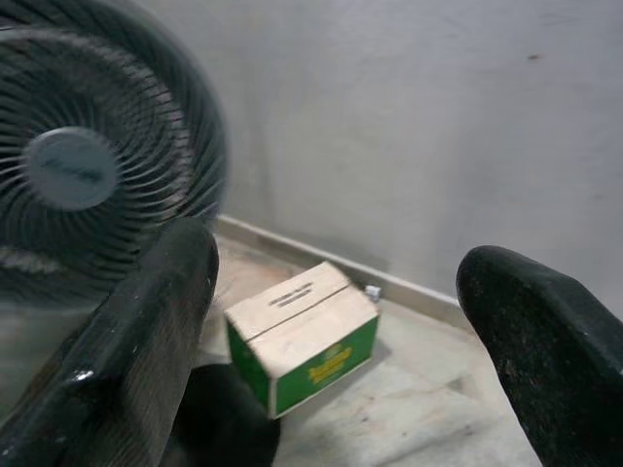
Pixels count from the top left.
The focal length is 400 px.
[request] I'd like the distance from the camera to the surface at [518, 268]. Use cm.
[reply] Roughly 8.0 centimeters
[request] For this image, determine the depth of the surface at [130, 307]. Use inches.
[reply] Roughly 2.4 inches
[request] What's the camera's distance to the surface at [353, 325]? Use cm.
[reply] Roughly 82.6 centimeters
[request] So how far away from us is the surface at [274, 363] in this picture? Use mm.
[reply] Roughly 761 millimeters
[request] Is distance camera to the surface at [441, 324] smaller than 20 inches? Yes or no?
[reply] No
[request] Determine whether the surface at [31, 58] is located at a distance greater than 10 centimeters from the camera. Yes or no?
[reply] Yes
